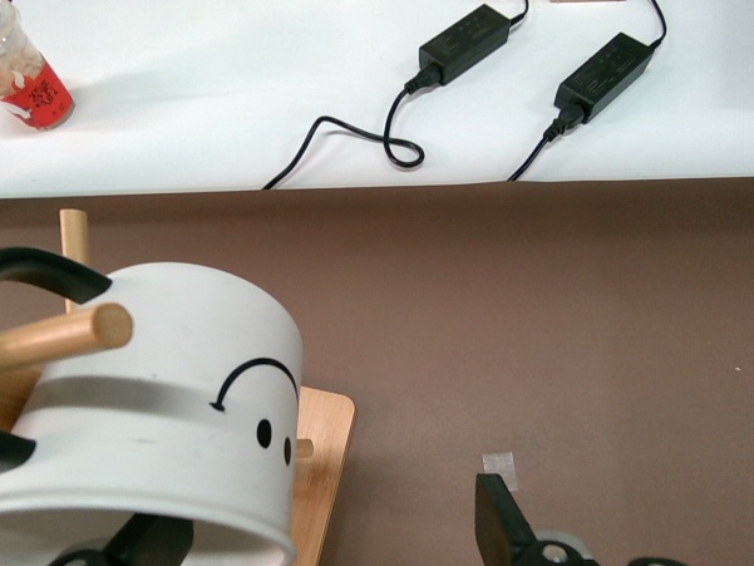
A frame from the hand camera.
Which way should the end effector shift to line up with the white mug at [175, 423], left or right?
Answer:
Left
